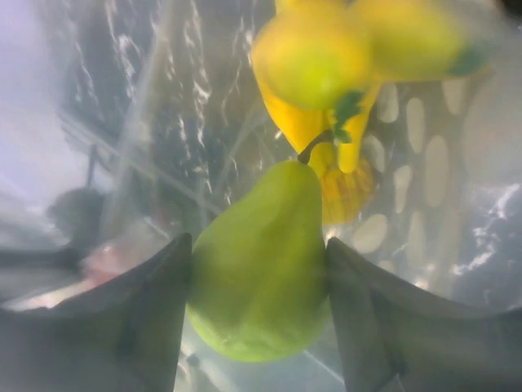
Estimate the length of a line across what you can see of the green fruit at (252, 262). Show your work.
Physical size ≈ 5.3 cm
Edges: (194, 266), (324, 258)
Apparent size = √((324 - 194)² + (266 - 258)²) = 130 px
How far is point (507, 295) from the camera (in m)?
0.23
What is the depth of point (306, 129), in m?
0.19
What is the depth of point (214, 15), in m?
0.28
